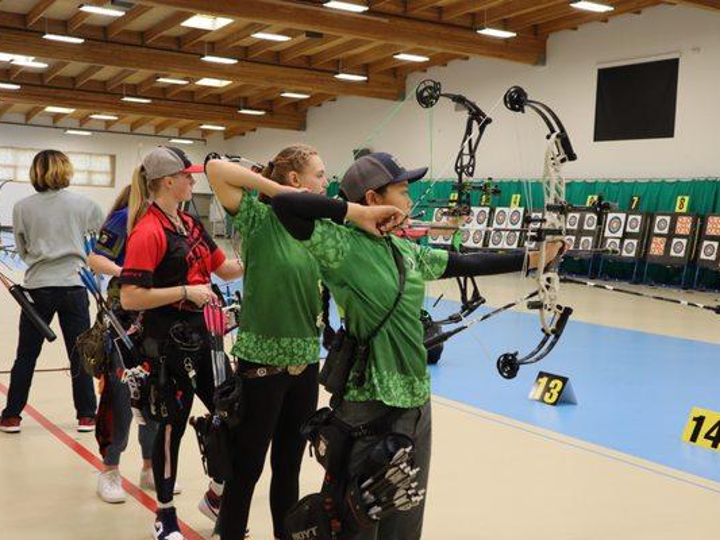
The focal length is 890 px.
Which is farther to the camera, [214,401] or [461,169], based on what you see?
[461,169]

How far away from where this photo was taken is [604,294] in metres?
12.7

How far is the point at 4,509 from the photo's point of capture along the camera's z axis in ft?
10.5

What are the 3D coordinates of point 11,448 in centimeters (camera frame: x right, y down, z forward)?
(-156, 80, 398)

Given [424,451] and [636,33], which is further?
[636,33]

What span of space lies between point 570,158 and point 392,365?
1.38 metres

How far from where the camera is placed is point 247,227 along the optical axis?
2.36m

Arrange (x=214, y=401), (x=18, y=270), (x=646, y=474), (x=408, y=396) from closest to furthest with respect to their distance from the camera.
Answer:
(x=408, y=396) → (x=214, y=401) → (x=646, y=474) → (x=18, y=270)

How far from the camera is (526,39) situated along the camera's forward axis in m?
15.5

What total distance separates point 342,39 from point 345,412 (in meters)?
14.9

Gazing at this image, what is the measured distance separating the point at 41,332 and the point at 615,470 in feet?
8.67

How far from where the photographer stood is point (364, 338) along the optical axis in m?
2.00

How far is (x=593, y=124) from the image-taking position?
14.9 m

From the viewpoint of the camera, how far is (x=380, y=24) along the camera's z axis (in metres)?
13.3

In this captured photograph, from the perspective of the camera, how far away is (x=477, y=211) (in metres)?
16.6

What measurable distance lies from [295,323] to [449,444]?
6.59 feet

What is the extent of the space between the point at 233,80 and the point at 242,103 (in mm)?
5785

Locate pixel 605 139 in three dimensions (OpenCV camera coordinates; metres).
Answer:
(4.10, -2.17, 14.76)

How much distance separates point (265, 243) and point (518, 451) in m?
2.23

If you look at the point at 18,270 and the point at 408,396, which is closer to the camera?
the point at 408,396

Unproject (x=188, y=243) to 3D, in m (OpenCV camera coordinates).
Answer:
(-0.56, -0.09, 2.89)

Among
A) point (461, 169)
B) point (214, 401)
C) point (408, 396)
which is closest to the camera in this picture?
point (408, 396)

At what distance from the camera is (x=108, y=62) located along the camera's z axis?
52.9ft
